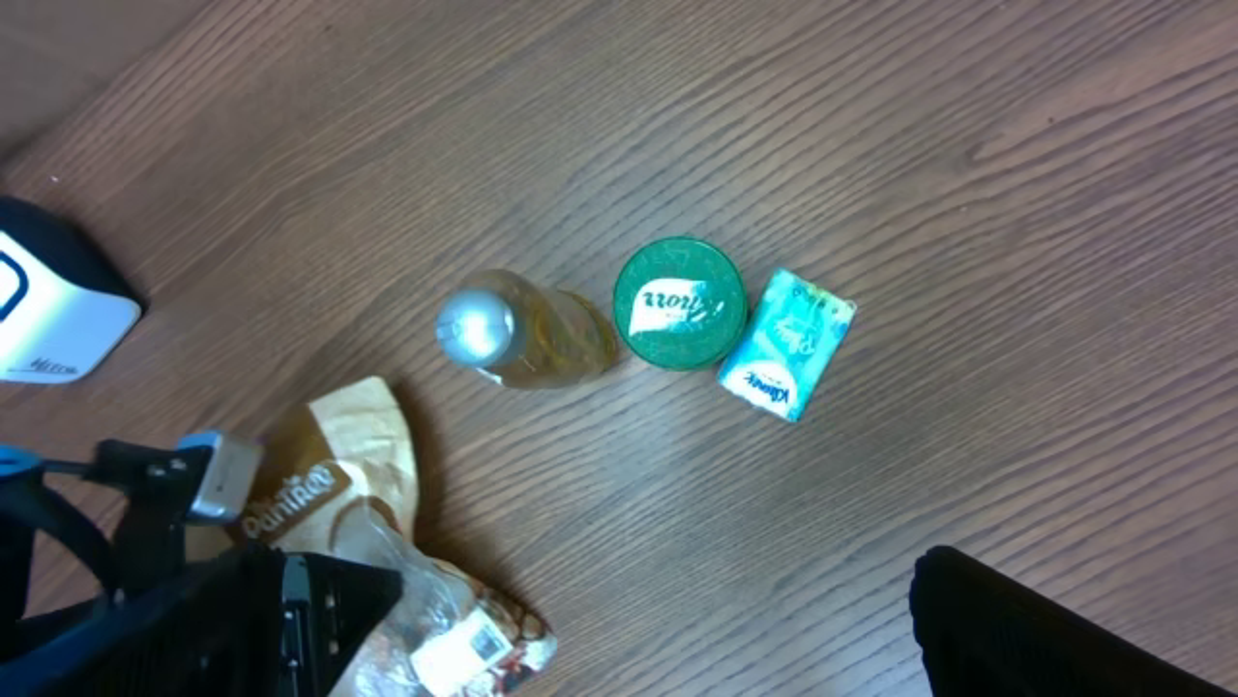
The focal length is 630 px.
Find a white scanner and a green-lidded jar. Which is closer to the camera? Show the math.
White scanner: pixel (70, 308), depth ≈ 41.2 cm
Green-lidded jar: pixel (681, 301), depth ≈ 29.9 cm
Compare the depths: 29.9 < 41.2
Answer: green-lidded jar
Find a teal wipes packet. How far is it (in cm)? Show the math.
Location: (776, 364)
Opposite edges: (754, 403), (818, 287)
Apparent size = √((818 - 754)² + (403 - 287)²) = 132 px
Real size ≈ 7.3 cm
Distance = focal length · real size / apparent size = 630 · 7.3 / 132 = 34.8 cm
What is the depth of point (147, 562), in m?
0.283
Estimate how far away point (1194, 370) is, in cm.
33.7
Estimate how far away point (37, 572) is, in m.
0.473
